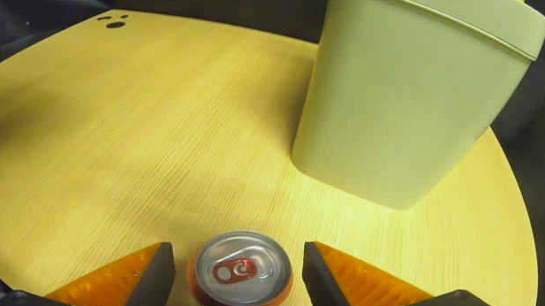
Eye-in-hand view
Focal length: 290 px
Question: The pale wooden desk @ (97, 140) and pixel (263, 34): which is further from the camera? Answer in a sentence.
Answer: Of the two, the pale wooden desk @ (97, 140) and pixel (263, 34), the farther is pixel (263, 34).

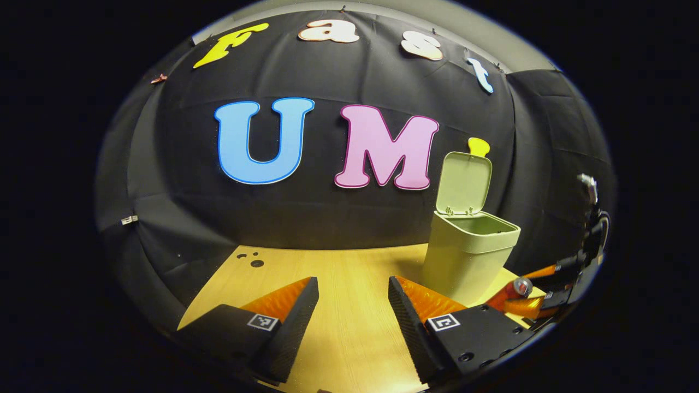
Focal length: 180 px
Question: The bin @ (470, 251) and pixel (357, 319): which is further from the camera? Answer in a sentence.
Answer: Of the two, the bin @ (470, 251) and pixel (357, 319), the farther is pixel (357, 319).

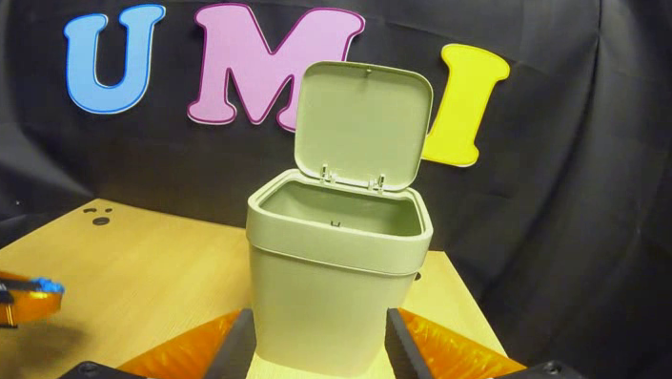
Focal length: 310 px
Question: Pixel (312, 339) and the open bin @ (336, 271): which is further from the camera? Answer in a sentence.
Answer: Of the two, pixel (312, 339) and the open bin @ (336, 271), the farther is pixel (312, 339).

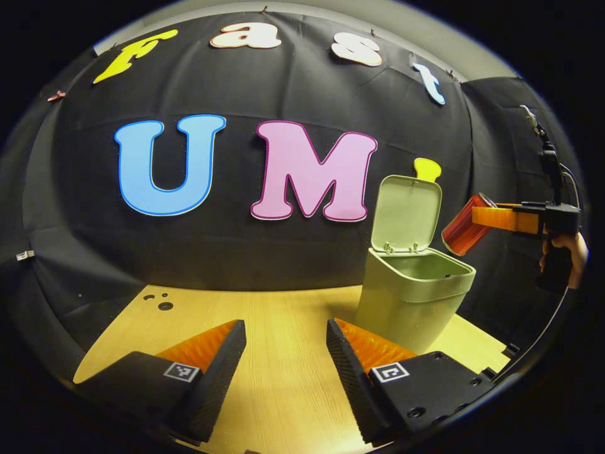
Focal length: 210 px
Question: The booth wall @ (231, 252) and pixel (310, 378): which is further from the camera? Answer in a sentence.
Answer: Of the two, the booth wall @ (231, 252) and pixel (310, 378), the farther is the booth wall @ (231, 252).

